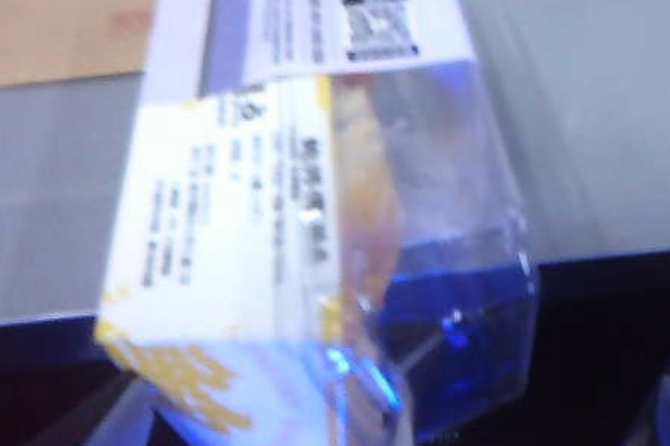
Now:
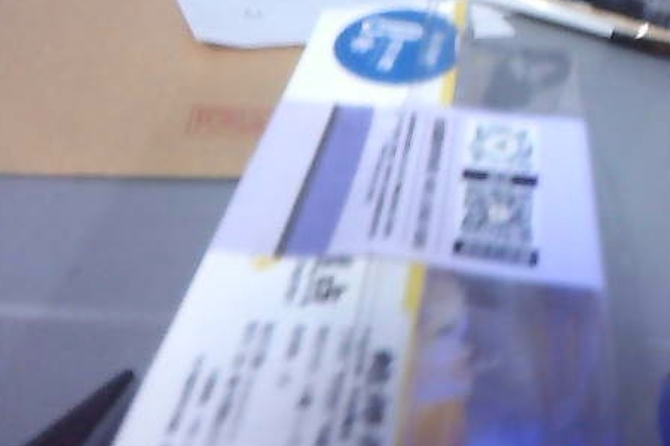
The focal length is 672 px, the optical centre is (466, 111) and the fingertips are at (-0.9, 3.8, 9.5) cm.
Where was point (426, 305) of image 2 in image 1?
[336, 101]
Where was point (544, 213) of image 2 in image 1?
[417, 16]
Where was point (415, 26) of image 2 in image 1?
out of view
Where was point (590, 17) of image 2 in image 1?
out of view
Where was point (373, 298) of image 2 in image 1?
[290, 106]
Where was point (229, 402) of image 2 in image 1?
[195, 201]
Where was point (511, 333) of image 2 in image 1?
[411, 106]
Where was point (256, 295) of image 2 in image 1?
[191, 128]
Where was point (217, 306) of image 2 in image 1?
[161, 141]
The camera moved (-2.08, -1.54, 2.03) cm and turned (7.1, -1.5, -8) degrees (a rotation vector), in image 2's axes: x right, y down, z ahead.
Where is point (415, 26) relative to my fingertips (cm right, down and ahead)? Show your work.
In image 1: out of view, so can't triangulate
Depth by eye: about 15.5 cm
Right of the camera = (x - centre x) * depth / focal length = (415 - 466) * 15.5 / 672 = -1.2 cm
Down from the camera = (y - centre y) * depth / focal length = (26 - 111) * 15.5 / 672 = -2.0 cm
Offset = (right, down, depth) - fingertips = (-1.2, -2.0, 15.5) - (-0.9, 3.8, 9.5) = (-0.3, -5.8, 6.0) cm
Between the fingers? no
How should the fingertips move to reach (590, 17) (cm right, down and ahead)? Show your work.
In image 1: out of view, so can't triangulate
Depth by eye: about 31.9 cm
Right of the camera = (x - centre x) * depth / focal length = (590 - 466) * 31.9 / 672 = 5.9 cm
Down from the camera = (y - centre y) * depth / focal length = (17 - 111) * 31.9 / 672 = -4.5 cm
Offset = (right, down, depth) - fingertips = (5.9, -4.5, 31.9) - (-0.9, 3.8, 9.5) = (6.8, -8.3, 22.4) cm
Between the fingers? no
